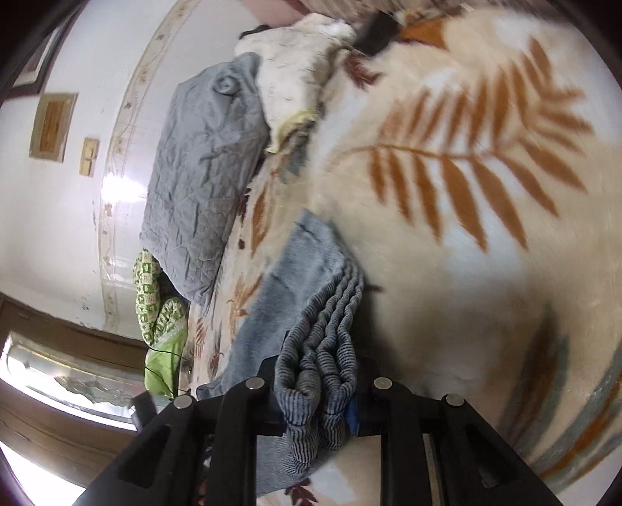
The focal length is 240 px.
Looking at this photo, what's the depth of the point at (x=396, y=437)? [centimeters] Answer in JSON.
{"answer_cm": 5.4}
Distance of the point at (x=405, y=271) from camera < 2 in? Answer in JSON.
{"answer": false}
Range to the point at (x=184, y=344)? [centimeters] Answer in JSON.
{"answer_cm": 75.5}
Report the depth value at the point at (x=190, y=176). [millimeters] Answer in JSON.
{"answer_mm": 431}
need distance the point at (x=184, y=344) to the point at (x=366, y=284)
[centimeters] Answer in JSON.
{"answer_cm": 83.6}
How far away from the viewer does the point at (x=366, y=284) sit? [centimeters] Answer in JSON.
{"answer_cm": 13.9}
